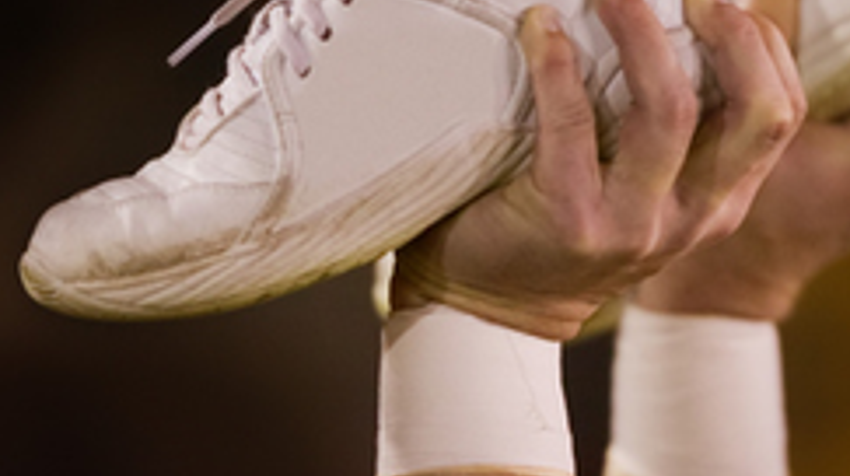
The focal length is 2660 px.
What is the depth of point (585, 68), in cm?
81.7
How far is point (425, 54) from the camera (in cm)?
81.1
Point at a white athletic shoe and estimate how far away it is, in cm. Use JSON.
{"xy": [358, 96], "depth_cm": 81.5}
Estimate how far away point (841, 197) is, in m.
1.021
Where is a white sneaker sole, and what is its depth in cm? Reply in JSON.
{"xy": [302, 236], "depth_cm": 81.9}
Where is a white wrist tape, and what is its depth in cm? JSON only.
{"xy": [470, 397], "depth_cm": 84.8}
